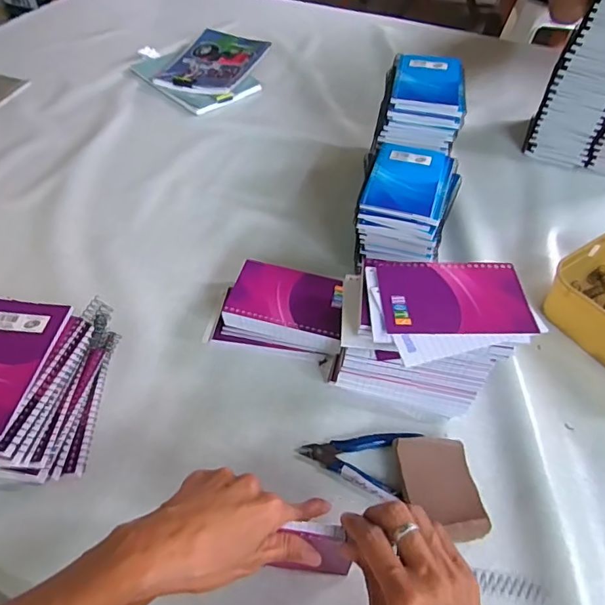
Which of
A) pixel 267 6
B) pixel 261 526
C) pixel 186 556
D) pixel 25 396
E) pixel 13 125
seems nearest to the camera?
pixel 186 556

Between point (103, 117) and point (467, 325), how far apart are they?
730 millimetres

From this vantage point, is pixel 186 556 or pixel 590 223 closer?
pixel 186 556

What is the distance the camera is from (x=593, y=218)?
71.6 cm

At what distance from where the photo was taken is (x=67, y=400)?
0.455 metres

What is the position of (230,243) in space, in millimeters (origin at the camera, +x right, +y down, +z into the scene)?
(-98, -80, 658)

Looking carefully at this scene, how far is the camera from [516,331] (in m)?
0.409

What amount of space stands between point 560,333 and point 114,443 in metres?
0.500

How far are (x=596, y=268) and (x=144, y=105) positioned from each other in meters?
0.774

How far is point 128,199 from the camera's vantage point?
705mm

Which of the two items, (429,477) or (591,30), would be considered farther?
(591,30)

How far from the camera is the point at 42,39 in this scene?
1100mm

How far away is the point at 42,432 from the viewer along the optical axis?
1.387ft

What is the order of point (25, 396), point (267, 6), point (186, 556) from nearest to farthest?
point (186, 556)
point (25, 396)
point (267, 6)

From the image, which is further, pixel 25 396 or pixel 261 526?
pixel 25 396

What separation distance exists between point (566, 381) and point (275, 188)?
470 mm

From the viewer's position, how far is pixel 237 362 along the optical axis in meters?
0.535

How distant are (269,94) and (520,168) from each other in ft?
1.552

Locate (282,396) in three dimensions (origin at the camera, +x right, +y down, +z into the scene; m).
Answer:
(-0.021, 0.097, 0.507)

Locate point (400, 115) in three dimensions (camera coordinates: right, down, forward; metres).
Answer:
(0.122, -0.233, 0.593)

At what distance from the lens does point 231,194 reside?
2.384 feet

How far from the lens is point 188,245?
0.653 metres

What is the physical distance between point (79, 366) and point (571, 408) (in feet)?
1.637
